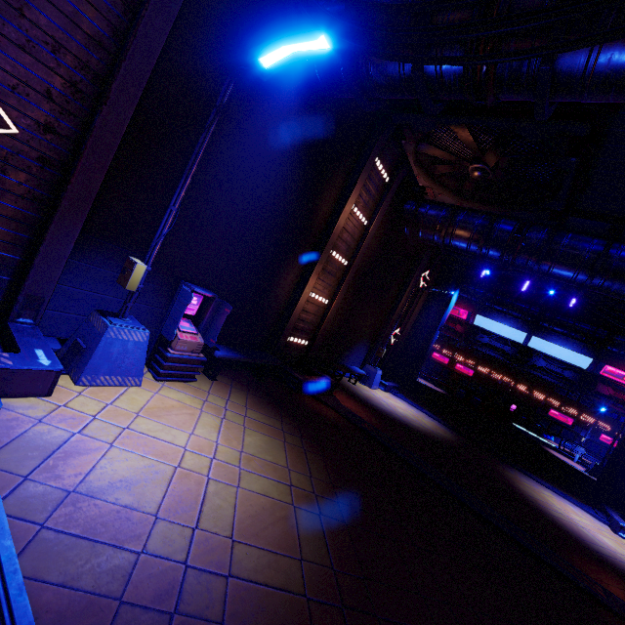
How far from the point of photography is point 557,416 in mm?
37938

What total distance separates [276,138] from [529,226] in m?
9.59

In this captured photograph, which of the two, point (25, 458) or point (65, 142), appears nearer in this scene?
point (25, 458)

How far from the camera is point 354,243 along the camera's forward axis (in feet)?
38.9

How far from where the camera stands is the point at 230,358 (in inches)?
300

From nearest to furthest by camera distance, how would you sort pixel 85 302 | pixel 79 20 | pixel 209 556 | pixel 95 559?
pixel 95 559 → pixel 209 556 → pixel 79 20 → pixel 85 302

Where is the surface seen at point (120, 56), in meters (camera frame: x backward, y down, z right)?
(-4.70, -3.85, -2.89)

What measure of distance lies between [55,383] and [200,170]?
4723mm

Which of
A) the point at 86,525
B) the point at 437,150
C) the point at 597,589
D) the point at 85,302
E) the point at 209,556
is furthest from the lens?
the point at 437,150

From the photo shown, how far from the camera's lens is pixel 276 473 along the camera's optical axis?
5191 millimetres

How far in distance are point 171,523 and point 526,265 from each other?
1308 cm

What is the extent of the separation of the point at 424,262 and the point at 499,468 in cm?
1088

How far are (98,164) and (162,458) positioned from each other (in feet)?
15.0

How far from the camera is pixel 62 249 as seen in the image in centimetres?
502

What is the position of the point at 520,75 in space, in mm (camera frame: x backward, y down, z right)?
(-4801, -3638, 3203)

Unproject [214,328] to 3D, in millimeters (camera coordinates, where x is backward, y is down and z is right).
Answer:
(-7047, 363, -2213)

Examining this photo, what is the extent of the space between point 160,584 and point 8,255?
500 centimetres

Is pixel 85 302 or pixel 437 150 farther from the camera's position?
pixel 437 150

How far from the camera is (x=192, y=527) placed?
3.47 meters

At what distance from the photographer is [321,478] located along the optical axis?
5.70 metres

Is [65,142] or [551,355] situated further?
[551,355]

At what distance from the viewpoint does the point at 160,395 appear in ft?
19.1

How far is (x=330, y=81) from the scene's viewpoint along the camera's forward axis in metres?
6.93
